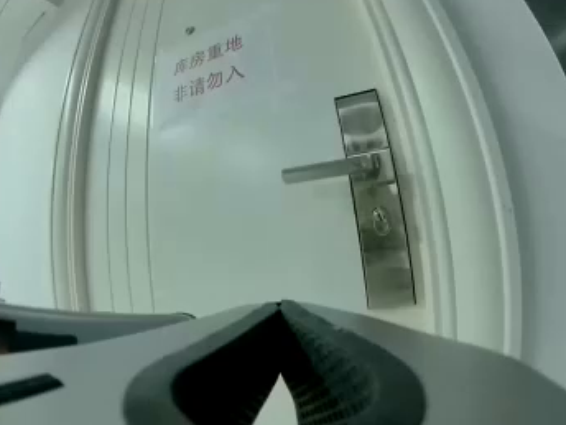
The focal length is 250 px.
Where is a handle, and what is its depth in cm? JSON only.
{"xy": [364, 165], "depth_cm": 30.8}
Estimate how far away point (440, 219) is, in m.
0.288
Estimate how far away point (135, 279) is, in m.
0.499
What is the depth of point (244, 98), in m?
0.466
